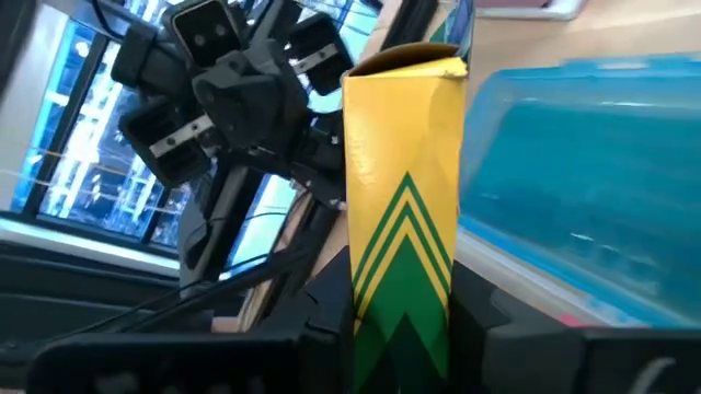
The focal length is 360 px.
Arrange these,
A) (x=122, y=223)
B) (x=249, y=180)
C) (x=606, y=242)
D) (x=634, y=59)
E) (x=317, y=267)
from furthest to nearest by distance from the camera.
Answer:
1. (x=122, y=223)
2. (x=249, y=180)
3. (x=317, y=267)
4. (x=634, y=59)
5. (x=606, y=242)

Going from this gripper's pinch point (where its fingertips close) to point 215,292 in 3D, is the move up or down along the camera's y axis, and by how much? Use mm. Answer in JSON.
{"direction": "down", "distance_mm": 103}

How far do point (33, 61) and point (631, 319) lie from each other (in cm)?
351.0

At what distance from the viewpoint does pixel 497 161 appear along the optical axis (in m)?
0.308

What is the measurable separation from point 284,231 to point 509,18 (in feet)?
1.519

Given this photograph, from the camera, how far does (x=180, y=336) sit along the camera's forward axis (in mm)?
35

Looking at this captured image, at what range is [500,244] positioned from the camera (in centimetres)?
27.7

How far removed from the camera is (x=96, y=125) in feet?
9.066

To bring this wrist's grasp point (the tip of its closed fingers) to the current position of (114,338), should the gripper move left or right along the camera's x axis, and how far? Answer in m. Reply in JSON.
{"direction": "left", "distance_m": 0.034}

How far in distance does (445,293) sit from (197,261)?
85.5 cm

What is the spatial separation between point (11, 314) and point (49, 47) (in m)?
1.830

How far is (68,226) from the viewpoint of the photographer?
2.894m

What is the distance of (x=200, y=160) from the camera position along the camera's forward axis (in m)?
0.276

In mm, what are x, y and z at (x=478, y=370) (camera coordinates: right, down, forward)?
(21, 30, 62)

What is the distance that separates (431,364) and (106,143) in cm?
345.2

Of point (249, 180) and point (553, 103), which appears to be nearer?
point (553, 103)

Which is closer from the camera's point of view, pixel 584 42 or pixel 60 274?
pixel 584 42

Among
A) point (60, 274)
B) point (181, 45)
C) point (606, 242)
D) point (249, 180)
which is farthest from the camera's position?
point (60, 274)

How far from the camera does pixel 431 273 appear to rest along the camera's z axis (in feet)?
0.232

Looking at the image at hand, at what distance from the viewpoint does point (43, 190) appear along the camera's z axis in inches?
108.20

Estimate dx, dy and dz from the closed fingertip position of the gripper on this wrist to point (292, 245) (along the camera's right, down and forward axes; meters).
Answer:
(-0.104, 0.050, 0.409)

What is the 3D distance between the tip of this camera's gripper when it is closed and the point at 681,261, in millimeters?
180

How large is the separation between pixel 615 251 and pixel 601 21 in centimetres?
18.5

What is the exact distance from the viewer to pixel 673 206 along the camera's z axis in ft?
0.645

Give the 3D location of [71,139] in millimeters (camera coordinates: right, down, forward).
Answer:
(-2216, -460, 2726)

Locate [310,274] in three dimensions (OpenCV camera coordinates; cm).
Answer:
(-6.6, 10.8, 50.8)

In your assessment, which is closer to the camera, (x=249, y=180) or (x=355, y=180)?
(x=355, y=180)
